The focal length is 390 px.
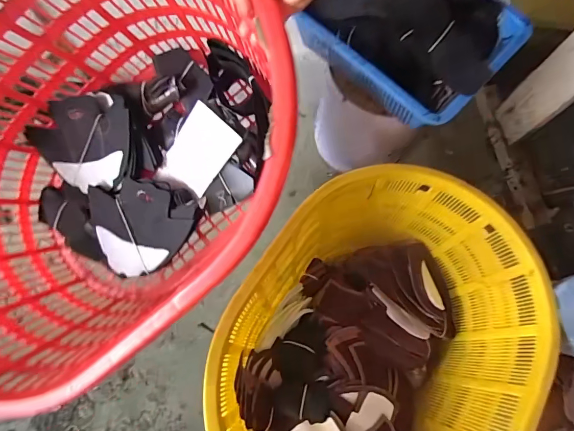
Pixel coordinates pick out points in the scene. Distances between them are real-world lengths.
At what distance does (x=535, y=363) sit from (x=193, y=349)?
0.74m

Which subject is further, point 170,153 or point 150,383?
point 150,383

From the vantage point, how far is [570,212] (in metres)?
1.05

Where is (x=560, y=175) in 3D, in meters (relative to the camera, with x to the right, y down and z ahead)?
(0.755, -0.109, 1.068)

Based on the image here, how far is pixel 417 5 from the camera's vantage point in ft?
2.36

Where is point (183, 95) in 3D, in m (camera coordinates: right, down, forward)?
(-0.178, -0.207, 0.665)

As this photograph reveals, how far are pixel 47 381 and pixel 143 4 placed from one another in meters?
0.53

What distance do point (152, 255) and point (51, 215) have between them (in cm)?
24.6

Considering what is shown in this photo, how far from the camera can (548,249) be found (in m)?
1.04

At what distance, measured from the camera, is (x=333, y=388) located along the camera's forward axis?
0.74 metres

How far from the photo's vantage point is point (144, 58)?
69.0 cm

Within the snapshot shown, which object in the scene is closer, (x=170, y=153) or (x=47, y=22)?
(x=47, y=22)

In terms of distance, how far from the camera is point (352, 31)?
2.349ft

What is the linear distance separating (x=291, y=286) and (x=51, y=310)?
17.99 inches

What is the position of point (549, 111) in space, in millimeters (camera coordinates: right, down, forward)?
(610, -243, 901)

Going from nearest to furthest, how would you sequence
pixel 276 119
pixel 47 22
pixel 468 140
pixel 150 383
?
1. pixel 276 119
2. pixel 47 22
3. pixel 150 383
4. pixel 468 140

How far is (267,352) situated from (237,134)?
0.45m

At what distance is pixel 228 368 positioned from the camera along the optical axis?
660 millimetres

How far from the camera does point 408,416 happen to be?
0.79 meters

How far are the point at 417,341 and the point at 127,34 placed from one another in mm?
777

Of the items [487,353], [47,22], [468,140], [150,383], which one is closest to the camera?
[47,22]

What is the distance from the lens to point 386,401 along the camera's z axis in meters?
0.73

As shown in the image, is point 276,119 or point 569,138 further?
point 569,138
